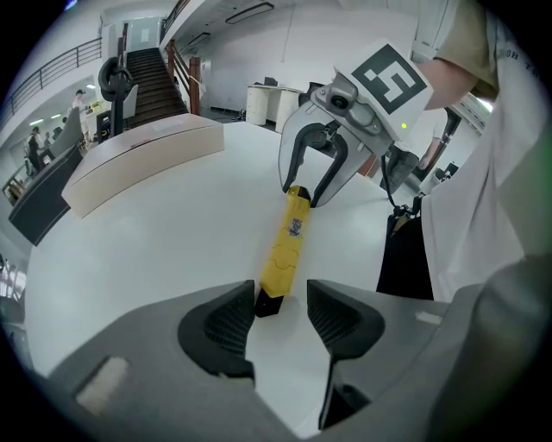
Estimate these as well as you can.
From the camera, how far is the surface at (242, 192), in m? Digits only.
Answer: 0.183
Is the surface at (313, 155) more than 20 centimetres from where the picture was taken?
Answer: Yes
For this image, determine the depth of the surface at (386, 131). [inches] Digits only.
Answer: 4.0
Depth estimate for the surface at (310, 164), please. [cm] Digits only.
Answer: 29.2
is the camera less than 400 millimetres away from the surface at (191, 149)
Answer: Yes
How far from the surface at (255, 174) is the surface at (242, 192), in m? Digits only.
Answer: 0.054
